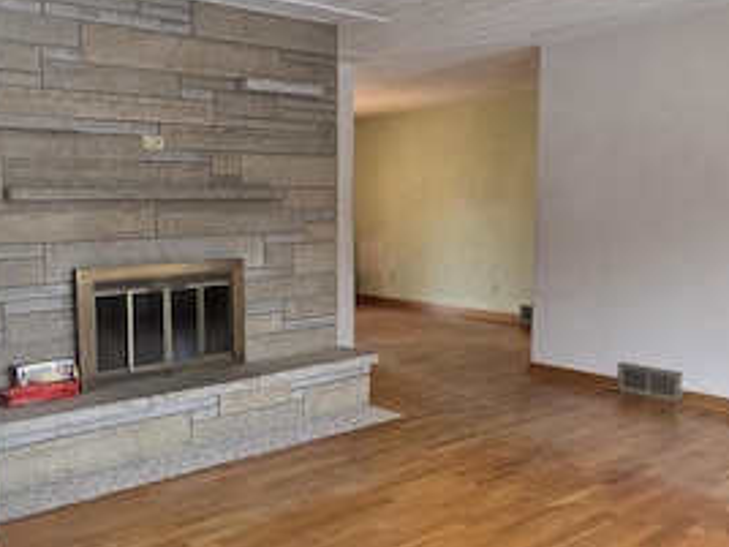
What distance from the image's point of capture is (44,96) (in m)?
3.23

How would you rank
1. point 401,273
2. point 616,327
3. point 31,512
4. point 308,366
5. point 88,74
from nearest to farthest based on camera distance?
point 31,512 → point 88,74 → point 308,366 → point 616,327 → point 401,273

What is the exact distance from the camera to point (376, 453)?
11.7 ft

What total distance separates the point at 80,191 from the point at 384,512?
6.42ft

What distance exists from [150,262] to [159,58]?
1021mm

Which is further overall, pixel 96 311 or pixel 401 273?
pixel 401 273

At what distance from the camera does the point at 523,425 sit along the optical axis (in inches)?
163

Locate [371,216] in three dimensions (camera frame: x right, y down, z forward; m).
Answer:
(0.03, -0.68, 9.09)

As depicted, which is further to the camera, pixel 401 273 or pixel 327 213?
pixel 401 273

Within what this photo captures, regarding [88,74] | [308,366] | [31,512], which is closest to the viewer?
[31,512]

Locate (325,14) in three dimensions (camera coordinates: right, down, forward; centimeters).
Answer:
(-24, -143, 419)

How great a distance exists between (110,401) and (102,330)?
0.46 metres

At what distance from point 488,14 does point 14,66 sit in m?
2.56

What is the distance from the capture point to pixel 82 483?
2.99 m

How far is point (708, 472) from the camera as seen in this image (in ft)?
11.6

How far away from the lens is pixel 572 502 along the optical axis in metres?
3.10

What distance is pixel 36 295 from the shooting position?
324 cm

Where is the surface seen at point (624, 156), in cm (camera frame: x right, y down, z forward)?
(155, -71, 492)

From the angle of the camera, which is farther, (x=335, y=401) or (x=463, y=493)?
(x=335, y=401)

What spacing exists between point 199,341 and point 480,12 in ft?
7.71

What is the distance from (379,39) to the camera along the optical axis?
4813mm

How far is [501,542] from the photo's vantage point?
2.68 metres

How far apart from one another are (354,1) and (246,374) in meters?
2.01
